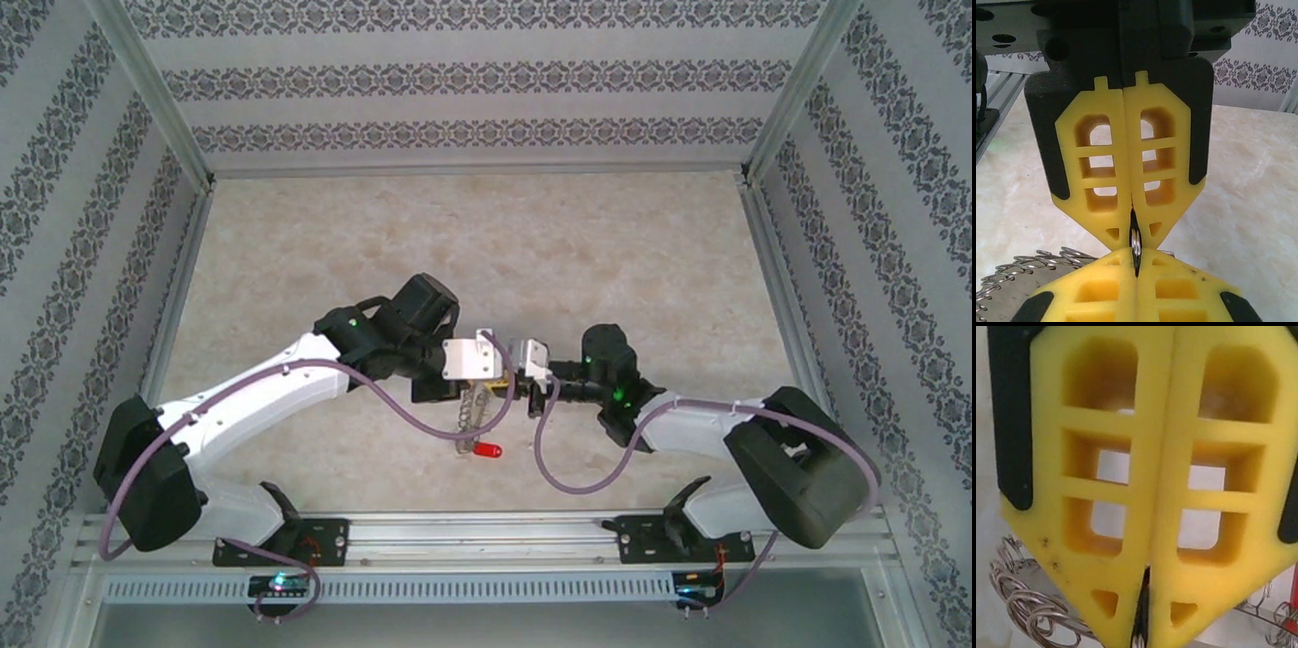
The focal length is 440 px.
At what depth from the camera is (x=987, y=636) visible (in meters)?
0.25

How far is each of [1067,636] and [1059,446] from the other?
0.640 feet

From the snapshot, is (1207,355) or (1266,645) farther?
(1266,645)

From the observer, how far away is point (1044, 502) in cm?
7.4

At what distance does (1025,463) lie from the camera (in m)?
0.07

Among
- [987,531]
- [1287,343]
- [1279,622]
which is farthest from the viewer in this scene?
[987,531]

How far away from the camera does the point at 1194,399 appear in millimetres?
64

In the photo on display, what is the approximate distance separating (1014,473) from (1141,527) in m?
0.02

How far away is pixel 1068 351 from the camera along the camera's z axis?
6.5 centimetres

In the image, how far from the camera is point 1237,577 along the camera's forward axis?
0.07 m

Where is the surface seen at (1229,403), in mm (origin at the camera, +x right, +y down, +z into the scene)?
(17, -16, 85)

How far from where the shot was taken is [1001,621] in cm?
25.1

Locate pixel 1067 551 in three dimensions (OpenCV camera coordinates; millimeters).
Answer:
(-12, 11, 76)

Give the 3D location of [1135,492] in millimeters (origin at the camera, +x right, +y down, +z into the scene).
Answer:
(0, 1, 71)

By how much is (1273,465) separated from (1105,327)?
0.104 feet

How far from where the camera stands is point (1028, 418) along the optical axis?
0.07 m

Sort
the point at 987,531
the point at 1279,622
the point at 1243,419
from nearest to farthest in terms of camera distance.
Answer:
the point at 1243,419 < the point at 1279,622 < the point at 987,531

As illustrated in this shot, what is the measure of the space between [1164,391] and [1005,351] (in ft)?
0.08

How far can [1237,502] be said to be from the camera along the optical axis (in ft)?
0.23

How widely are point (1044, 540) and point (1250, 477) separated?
0.119 feet

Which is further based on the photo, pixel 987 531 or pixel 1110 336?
pixel 987 531

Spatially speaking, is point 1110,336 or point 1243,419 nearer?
point 1110,336

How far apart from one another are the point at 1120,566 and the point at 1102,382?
0.03 metres
